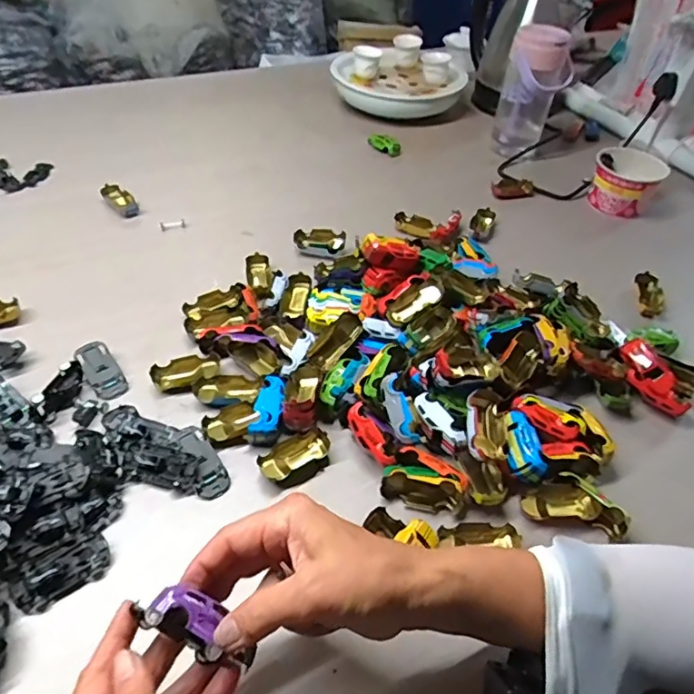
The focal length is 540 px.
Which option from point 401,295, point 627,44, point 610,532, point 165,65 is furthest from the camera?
point 165,65

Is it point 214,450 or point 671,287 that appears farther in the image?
point 671,287

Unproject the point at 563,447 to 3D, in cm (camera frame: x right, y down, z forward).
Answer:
(18.6, 8.6, 46.4)

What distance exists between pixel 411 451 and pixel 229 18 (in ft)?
7.567

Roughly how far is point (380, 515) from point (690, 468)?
0.947ft

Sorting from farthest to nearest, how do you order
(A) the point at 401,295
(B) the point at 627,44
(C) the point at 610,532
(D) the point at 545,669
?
(B) the point at 627,44, (A) the point at 401,295, (C) the point at 610,532, (D) the point at 545,669

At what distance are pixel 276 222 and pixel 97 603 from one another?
0.505 m

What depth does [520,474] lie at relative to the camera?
45.0 centimetres

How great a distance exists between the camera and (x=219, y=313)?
23.10 inches

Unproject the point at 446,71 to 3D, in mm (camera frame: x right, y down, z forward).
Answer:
(176, -489, 958)

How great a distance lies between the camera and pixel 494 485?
1.487 ft

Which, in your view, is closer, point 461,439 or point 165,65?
point 461,439

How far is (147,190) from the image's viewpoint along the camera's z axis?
0.760 meters

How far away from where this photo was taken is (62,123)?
0.896 meters

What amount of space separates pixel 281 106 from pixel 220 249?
447 mm

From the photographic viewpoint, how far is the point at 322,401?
0.494 metres

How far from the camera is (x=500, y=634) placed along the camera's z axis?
0.314 meters

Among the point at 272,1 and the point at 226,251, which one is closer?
the point at 226,251

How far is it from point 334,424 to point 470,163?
0.545 metres

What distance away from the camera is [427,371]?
1.605ft

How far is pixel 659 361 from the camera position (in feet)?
1.663

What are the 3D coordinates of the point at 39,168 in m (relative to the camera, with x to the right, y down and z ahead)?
(-0.453, -0.263, 0.796)

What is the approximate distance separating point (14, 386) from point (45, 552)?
0.185m
